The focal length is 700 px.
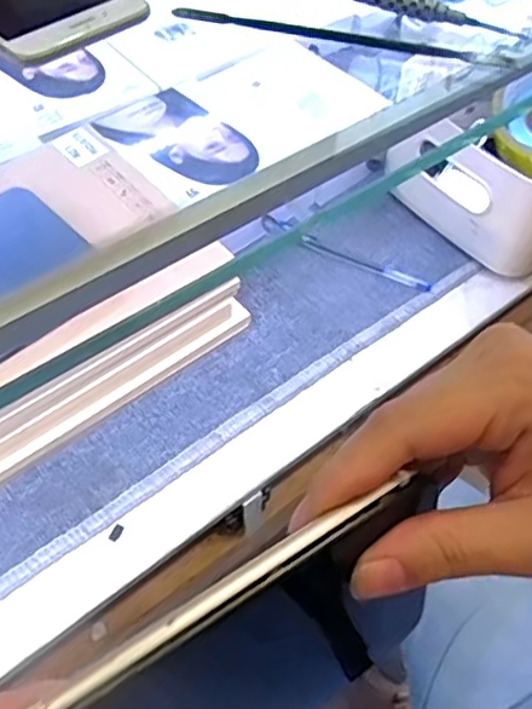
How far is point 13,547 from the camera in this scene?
46.9 centimetres

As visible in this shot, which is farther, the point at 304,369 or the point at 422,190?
the point at 422,190

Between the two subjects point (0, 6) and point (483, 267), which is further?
point (0, 6)

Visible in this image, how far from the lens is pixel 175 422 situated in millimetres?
525

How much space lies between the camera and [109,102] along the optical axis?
2.177 feet

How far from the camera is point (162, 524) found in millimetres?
483

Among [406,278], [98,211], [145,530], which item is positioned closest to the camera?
[145,530]

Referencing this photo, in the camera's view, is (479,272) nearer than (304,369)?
No

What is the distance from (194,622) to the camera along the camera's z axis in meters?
0.166

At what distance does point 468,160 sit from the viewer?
1.820 feet

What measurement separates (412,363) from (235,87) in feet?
1.111

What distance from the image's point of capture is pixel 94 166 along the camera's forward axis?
56.2 cm

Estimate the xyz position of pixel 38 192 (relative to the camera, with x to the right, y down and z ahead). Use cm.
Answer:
(-17.7, -12.5, 54.0)

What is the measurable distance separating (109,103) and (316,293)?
0.274 meters

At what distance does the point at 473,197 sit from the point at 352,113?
183mm

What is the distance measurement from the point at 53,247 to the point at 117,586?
0.792 ft

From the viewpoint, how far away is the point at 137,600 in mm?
519

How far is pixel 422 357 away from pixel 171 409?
21.2 centimetres

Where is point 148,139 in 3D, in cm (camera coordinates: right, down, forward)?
(-10.6, -19.3, 62.3)

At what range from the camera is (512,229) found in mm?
575

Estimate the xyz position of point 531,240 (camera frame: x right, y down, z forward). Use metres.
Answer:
(0.225, -0.097, 0.582)

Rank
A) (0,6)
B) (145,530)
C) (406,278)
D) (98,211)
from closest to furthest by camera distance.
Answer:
(145,530) < (98,211) < (406,278) < (0,6)

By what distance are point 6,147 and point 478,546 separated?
21.96 inches
